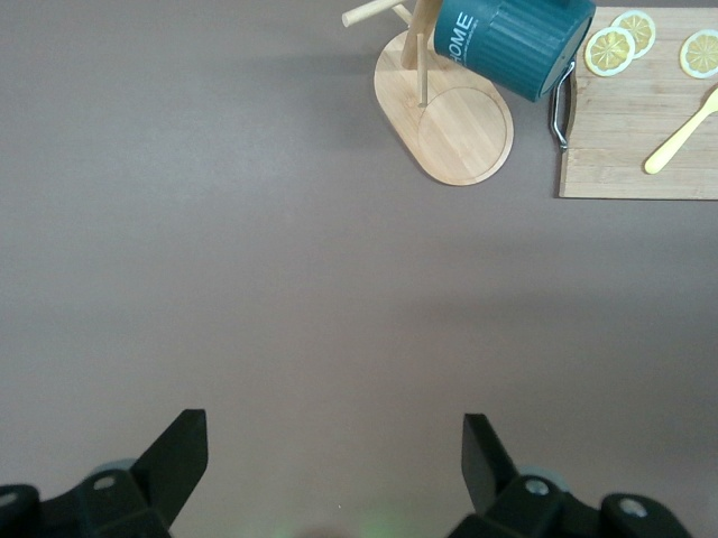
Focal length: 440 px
Question: Which lies at a shorter distance from the camera: the spot at (316, 460) or the cup near (509, 39)?
A. the spot at (316, 460) B. the cup near (509, 39)
Answer: B. the cup near (509, 39)

Question: Estimate how far from the lens the spot at (606, 401) is.
A. 234.6 cm B. 124.2 cm C. 34.9 cm D. 65.8 cm
Answer: D. 65.8 cm

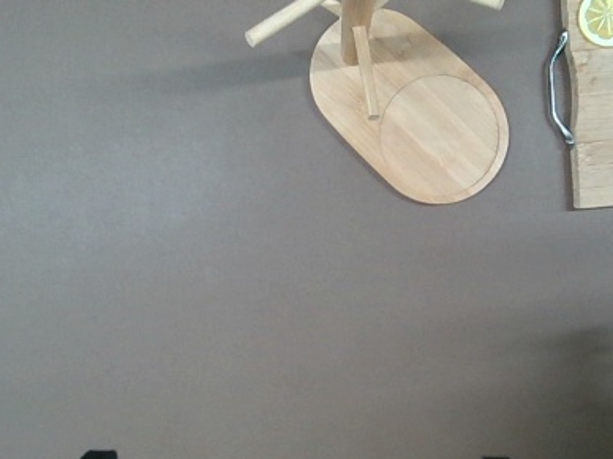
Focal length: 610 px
Question: Estimate how far from the lens the spot at (154, 108) is.
A. 122.3 cm B. 238.2 cm C. 62.8 cm
Answer: C. 62.8 cm

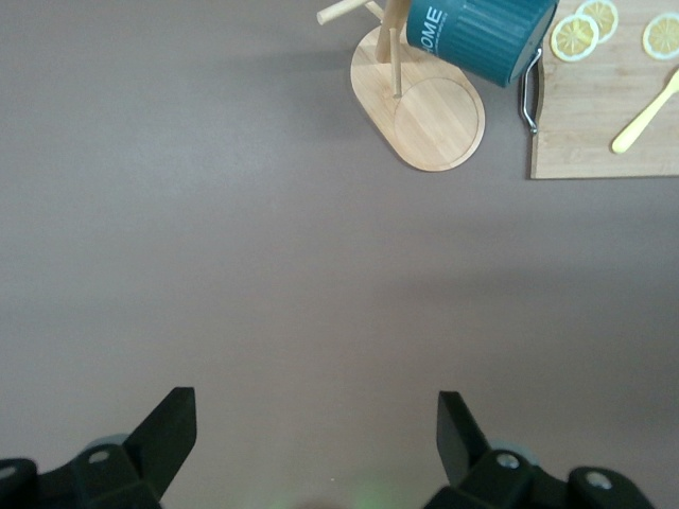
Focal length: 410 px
Question: Estimate how far from the lens the spot at (463, 440) is.
A. 7.2 cm B. 19.1 cm C. 11.7 cm
Answer: C. 11.7 cm

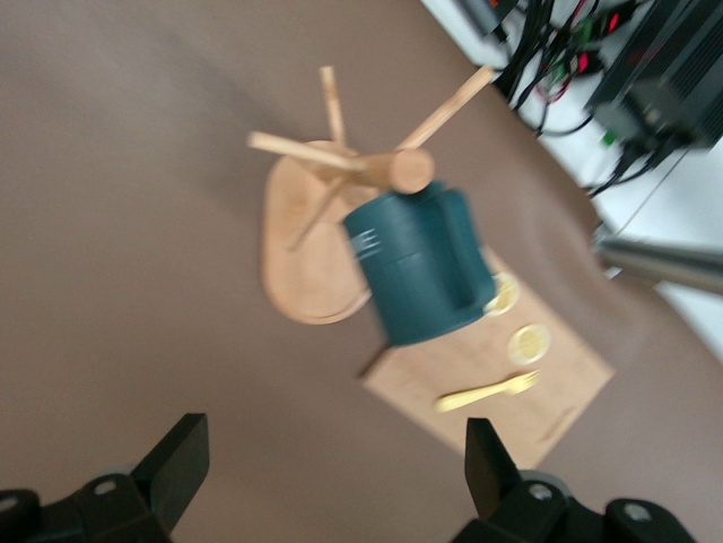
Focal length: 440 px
Question: Estimate how far from the lens the cup near (424, 266) is.
A. 27.1 cm B. 14.7 cm
Answer: A. 27.1 cm

